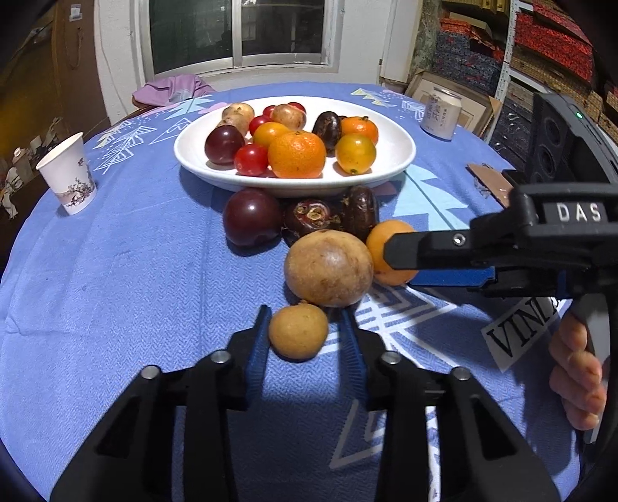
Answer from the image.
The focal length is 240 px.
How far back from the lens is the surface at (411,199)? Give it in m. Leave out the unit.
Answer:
0.206
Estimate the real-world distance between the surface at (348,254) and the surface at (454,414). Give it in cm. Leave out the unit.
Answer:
8.0
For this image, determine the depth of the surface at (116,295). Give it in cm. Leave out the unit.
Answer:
12.6
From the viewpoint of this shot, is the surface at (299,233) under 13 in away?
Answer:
Yep.
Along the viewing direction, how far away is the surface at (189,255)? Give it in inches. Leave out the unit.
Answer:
6.0
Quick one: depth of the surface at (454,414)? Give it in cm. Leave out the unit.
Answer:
4.8
